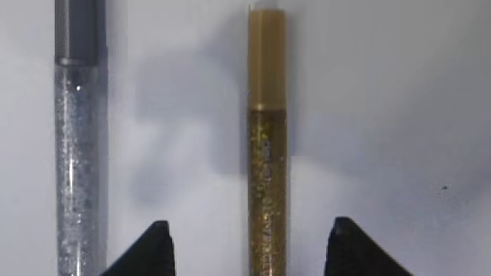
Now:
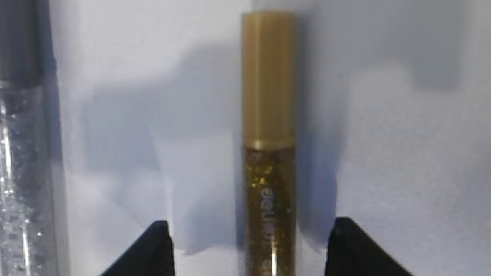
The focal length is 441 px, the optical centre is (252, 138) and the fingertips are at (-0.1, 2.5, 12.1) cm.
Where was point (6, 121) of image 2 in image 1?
[73, 90]
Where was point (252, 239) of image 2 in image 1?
[253, 181]
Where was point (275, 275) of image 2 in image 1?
[271, 210]
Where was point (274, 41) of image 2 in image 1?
[272, 33]
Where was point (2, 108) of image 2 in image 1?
[70, 80]
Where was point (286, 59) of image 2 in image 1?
[281, 42]
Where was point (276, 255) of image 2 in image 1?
[272, 193]
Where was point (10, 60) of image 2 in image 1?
[77, 45]
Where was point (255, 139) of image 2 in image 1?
[257, 103]
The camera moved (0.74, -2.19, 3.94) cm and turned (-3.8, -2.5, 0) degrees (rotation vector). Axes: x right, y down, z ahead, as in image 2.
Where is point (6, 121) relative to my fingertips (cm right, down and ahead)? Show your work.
Match in image 1: (73, 90)
Lens distortion: small
Without the rotation = (73, 90) rotated by (3.8, 2.5, 0) degrees = (93, 61)
Shift in x = 93 - 6 = 87 px
Pixels from centre = 93 - 252 = -159 px
Depth = (focal length * move right - pixels from centre * move ahead) / shift = (441 * 0.74 - (-159) * 3.94) / 87 = (326.34 - (-626.46)) / 87 = 952.8 / 87 = 11.0 cm
Right of the camera = (x - centre x) * depth / focal length = (6 - 252) * 11.0 / 441 = -6.1 cm
Down from the camera = (y - centre y) * depth / focal length = (121 - 138) * 11.0 / 441 = -0.4 cm
Offset = (right, down, depth) - fingertips = (-6.1, -0.4, 11.0) - (-0.1, 2.5, 12.1) = (-6.0, -2.9, -1.1) cm
Between the fingers? no
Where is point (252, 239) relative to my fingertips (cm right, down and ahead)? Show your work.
Match in image 1: (253, 181)
Lens distortion: small
Without the rotation = (253, 181) rotated by (3.8, 2.5, 0) degrees = (272, 152)
Shift in y = 152 - 239 = -87 px
Pixels from centre = 152 - 138 = 14 px
Depth = (focal length * move down - pixels from centre * move ahead) / shift = (441 * (-2.19) - 14 * 3.94) / (-87) = (-965.79 - 55.16) / (-87) = -1020.95 / (-87) = 11.7 cm
Right of the camera = (x - centre x) * depth / focal length = (252 - 252) * 11.7 / 441 = 0.0 cm
Down from the camera = (y - centre y) * depth / focal length = (239 - 138) * 11.7 / 441 = 2.7 cm
Offset = (right, down, depth) - fingertips = (0.0, 2.7, 11.7) - (-0.1, 2.5, 12.1) = (0.1, 0.2, -0.4) cm
Between the fingers? yes
